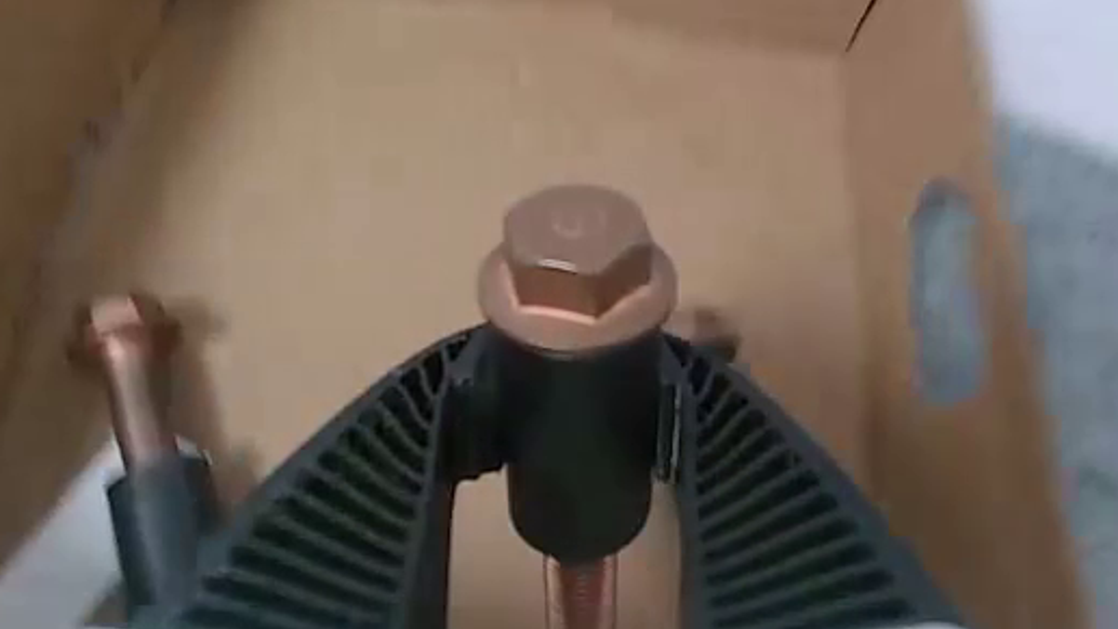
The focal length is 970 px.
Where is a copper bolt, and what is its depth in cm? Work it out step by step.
Pixel: (124, 340)
Edge pixels: (124, 295), (124, 463)
Span in pixels = 463 − 295 = 168 px
True span ≈ 3.3 cm
Distance = focal length × true span ÷ span in pixels = 970 × 3.3 ÷ 168 = 19.1 cm
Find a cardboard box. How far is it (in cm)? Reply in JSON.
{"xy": [293, 18], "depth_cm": 26.1}
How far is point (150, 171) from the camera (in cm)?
23.1
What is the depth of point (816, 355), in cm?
23.5
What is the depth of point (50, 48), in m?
0.201
